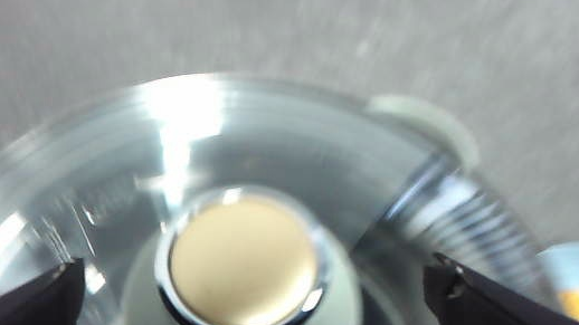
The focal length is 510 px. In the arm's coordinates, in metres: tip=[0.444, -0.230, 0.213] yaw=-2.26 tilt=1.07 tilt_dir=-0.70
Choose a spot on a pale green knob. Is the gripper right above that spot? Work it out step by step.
Pale green knob: pixel (240, 304)
Where the gripper would land: (257, 277)
Error right in the image ≈ -0.003 m
Error up in the image ≈ -0.007 m
Image right, in the arm's axes = (cos(yaw), sin(yaw)) = (cos(-2.26), sin(-2.26)) = (-0.636, -0.772)
Image up, in the arm's axes = (-sin(yaw), cos(yaw)) = (0.772, -0.636)
Move = error right × image right + error up × image up = -0.003 × (-0.636, -0.772) + (-0.007) × (0.772, -0.636) = (-0.003, 0.007) m
New position = tip + move = (0.444, -0.230) + (-0.003, 0.007) = (0.441, -0.223) m
Distance to move = √((-0.003)² + 0.007²) = 0.008 m
Lined up (within 0.02 m)? 0.008 < 0.02, so yes
